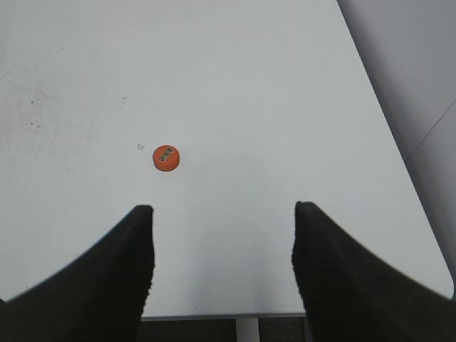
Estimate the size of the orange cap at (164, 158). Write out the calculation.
Physical size: about 2.8 cm
Edges: (152, 158), (179, 158)
Size in pixels = 179 - 152 = 27 px
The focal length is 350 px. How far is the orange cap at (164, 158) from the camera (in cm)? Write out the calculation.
Depth = focal length * physical size / size in pixels = 350 * 2.8 / 27 = 36.3 cm
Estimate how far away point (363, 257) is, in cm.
8.4
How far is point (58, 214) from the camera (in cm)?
34.5
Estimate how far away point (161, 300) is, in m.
0.307
